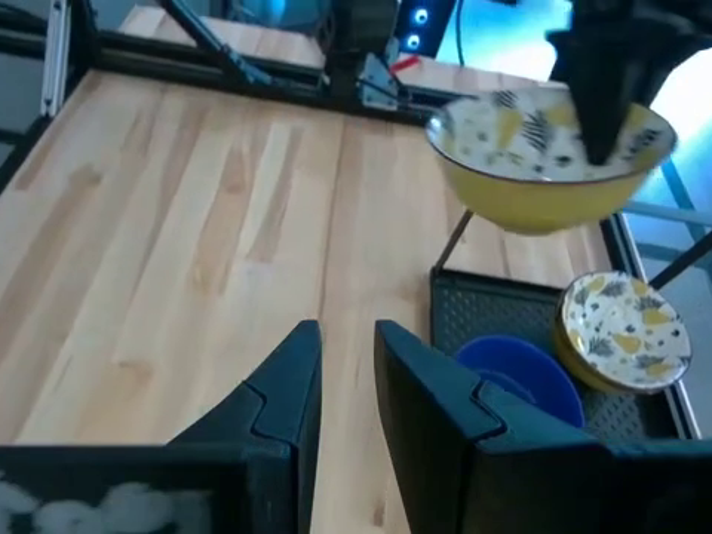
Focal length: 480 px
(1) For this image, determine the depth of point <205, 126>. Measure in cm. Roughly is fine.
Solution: Roughly 63 centimeters
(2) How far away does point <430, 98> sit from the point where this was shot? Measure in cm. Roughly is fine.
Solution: Roughly 73 centimeters
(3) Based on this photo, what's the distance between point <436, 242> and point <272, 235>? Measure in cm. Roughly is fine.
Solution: Roughly 20 centimeters
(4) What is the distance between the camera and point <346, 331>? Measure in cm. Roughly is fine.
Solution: Roughly 49 centimeters
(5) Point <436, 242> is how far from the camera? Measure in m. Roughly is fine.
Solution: Roughly 0.59 meters
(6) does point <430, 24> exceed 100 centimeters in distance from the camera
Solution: Yes
